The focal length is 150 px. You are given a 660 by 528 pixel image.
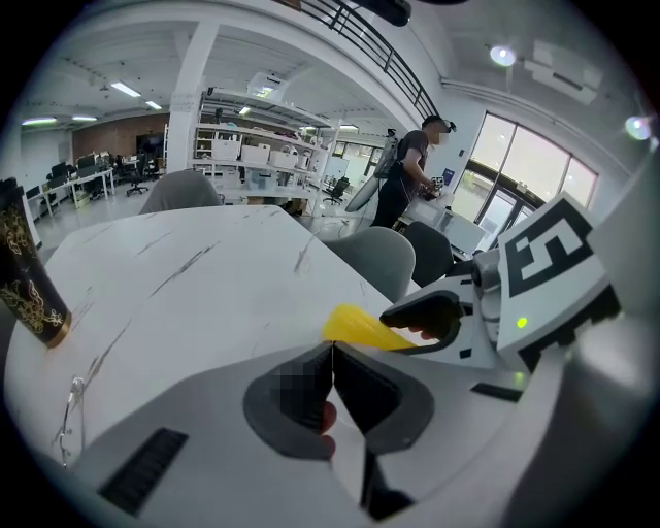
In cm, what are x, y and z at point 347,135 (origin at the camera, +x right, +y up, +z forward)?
(60.3, 469.1, 471.6)

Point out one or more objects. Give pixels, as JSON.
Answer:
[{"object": "standing person", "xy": [409, 170]}]

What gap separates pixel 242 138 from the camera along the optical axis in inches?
177.48

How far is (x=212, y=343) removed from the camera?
13.3 centimetres

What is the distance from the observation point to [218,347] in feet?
0.437

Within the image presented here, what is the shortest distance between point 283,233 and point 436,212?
5.188ft

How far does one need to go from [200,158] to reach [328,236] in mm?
1994

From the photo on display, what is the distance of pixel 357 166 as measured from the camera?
4.914 meters

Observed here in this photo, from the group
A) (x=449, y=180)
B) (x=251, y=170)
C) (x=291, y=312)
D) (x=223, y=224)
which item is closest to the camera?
(x=291, y=312)

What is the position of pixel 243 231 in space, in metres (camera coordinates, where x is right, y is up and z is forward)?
(-0.196, 0.074, 0.323)

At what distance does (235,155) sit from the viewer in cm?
147.5

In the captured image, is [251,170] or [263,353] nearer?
[263,353]

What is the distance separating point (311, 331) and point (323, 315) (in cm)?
3.2

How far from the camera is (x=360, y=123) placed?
11.341 ft

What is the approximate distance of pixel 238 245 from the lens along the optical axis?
0.278 metres

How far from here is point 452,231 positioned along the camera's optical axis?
105.9 centimetres

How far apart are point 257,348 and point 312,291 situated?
0.119 m

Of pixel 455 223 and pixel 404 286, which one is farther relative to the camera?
pixel 455 223
